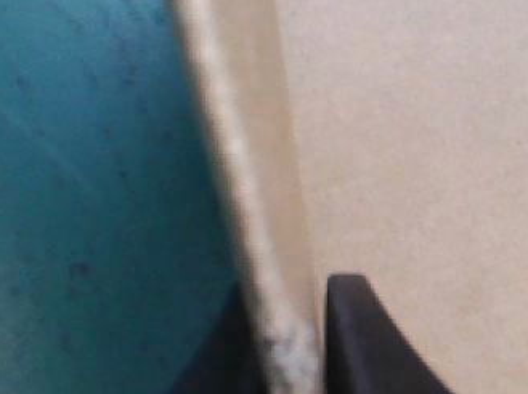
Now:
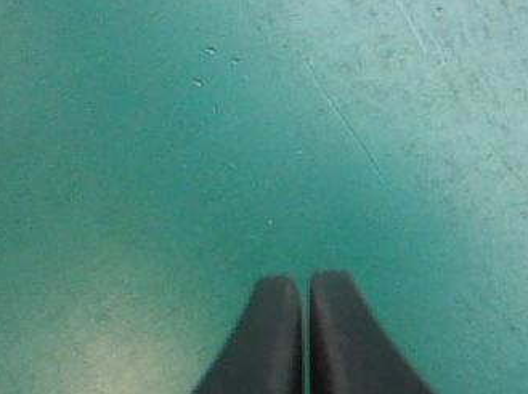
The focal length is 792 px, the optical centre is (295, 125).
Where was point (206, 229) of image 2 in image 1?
out of view
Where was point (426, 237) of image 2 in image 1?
out of view
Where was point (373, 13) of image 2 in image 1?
out of view
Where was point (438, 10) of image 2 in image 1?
out of view
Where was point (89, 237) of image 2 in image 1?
out of view
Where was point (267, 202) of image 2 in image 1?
out of view
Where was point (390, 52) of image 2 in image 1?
out of view
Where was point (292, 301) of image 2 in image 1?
on the gripper
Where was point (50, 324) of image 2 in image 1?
out of view
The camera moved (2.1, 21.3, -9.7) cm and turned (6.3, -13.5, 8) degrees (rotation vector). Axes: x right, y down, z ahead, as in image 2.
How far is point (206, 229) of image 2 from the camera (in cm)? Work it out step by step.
In image 1: out of view, so can't triangulate
Depth ≈ 30.7 cm
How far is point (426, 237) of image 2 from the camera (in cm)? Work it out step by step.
In image 1: out of view, so can't triangulate
Depth ≈ 29.6 cm
